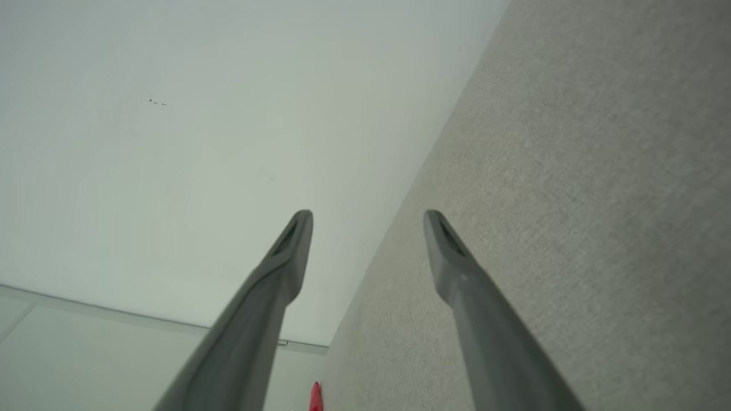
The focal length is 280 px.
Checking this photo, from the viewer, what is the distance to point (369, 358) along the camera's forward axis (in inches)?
15.55

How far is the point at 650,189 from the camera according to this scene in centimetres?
13.1

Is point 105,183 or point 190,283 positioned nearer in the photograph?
point 105,183

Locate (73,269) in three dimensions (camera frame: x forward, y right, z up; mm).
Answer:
(825, -904, -206)

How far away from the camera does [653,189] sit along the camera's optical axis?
0.427 ft

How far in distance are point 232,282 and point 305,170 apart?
0.467m

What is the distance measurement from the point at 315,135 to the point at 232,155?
0.645 ft

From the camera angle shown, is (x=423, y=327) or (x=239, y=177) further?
(x=239, y=177)

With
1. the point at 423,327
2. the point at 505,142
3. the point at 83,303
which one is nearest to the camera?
the point at 505,142

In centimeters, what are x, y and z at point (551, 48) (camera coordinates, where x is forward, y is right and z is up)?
(22.3, 15.4, 12.7)

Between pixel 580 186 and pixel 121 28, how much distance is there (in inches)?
28.65

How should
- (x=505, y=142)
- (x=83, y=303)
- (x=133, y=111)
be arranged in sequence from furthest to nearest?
(x=83, y=303)
(x=133, y=111)
(x=505, y=142)

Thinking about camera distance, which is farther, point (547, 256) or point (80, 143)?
point (80, 143)

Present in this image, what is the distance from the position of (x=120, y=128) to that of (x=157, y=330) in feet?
2.347

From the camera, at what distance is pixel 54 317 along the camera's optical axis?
2.753 feet

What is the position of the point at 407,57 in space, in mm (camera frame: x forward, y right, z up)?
(510, 80, 268)

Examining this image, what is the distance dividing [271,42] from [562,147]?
0.502 meters

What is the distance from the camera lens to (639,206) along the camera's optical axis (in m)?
0.135

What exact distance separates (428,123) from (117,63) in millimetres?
623

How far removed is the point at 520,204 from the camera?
0.207m

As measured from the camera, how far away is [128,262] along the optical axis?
2.648ft

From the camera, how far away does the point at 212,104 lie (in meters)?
0.560

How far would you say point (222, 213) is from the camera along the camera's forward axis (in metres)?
0.710
